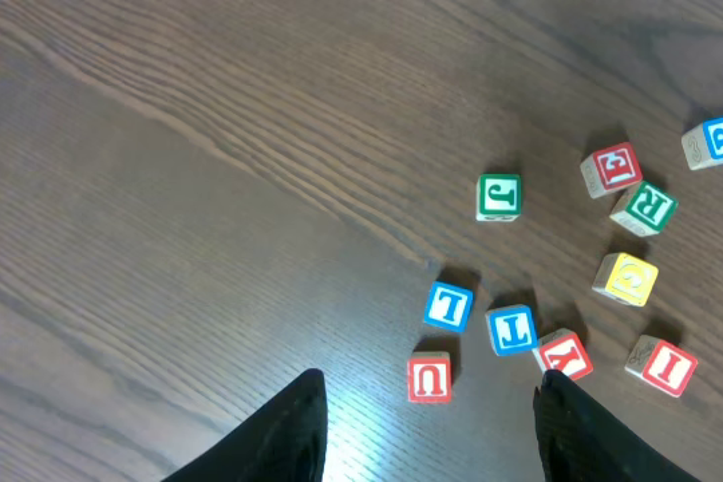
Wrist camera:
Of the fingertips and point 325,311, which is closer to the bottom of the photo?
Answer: the fingertips
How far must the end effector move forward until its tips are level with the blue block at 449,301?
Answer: 0.190 meters
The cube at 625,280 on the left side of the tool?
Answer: no
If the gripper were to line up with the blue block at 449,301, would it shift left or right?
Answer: right
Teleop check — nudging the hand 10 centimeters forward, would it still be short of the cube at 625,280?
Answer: yes
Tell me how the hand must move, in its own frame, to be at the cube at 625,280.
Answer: 0.142 meters right, then 0.088 meters down, then 0.195 meters forward
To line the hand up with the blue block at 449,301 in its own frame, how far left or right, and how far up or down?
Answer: 0.016 meters right, then 0.103 meters down
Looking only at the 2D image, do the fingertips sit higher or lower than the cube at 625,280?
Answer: lower
